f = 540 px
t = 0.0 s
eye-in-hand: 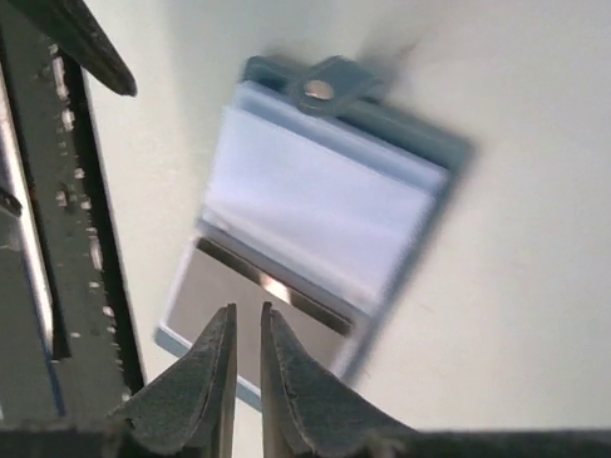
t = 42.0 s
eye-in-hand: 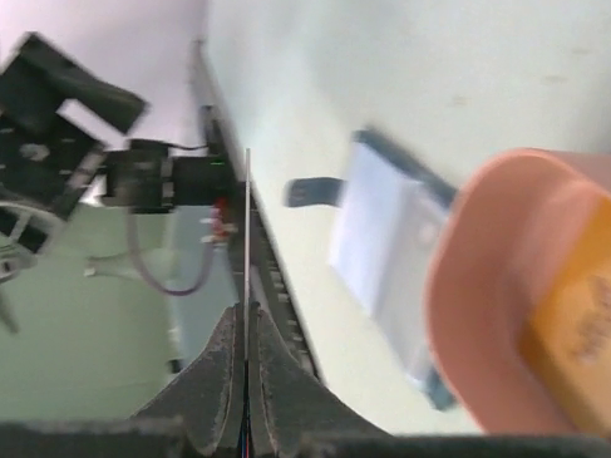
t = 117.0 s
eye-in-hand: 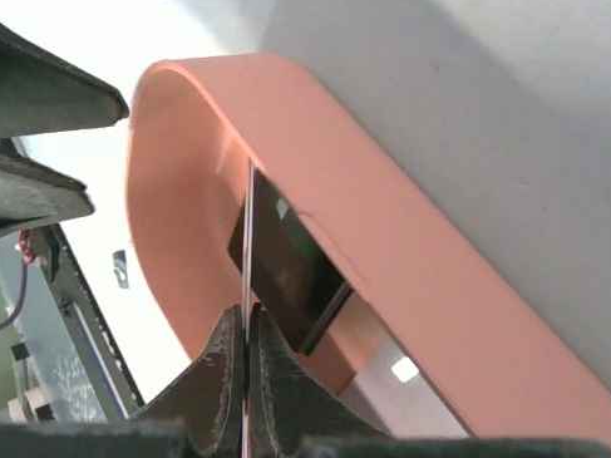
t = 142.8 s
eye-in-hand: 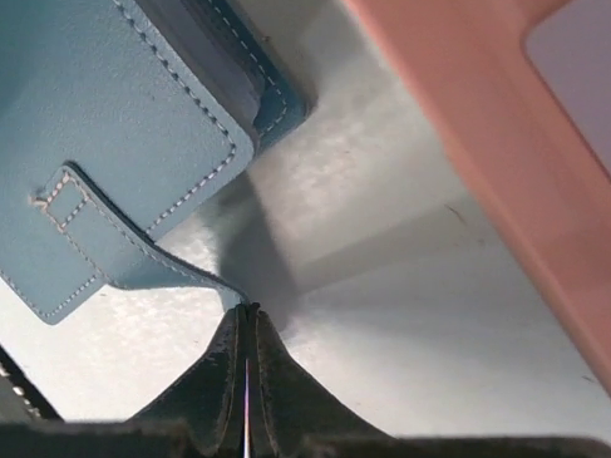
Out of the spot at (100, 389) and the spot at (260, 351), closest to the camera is the spot at (260, 351).
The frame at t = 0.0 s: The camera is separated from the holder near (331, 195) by twenty-three centimetres.
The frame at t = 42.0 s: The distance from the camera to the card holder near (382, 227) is thirty-four centimetres.
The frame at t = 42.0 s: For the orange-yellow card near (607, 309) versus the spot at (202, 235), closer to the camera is the orange-yellow card near (607, 309).
